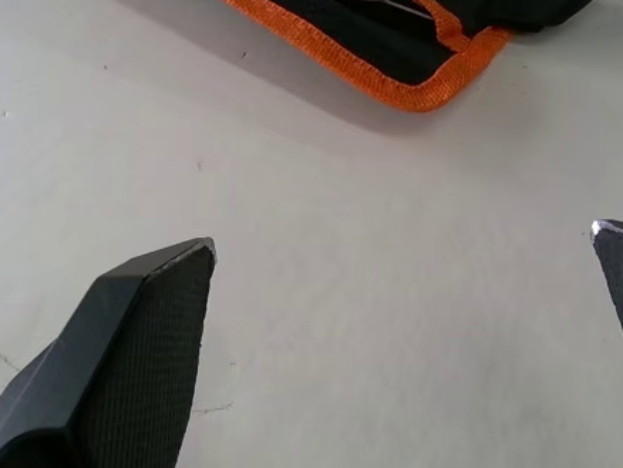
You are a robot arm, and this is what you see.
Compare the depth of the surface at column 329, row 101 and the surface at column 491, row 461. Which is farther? the surface at column 329, row 101
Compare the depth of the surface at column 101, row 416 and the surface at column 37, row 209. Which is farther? the surface at column 37, row 209
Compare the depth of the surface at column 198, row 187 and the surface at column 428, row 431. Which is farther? the surface at column 198, row 187
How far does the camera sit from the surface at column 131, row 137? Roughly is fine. around 0.17 meters
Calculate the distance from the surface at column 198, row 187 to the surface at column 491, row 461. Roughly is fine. around 0.10 meters
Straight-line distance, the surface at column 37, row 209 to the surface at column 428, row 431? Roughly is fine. around 0.12 meters
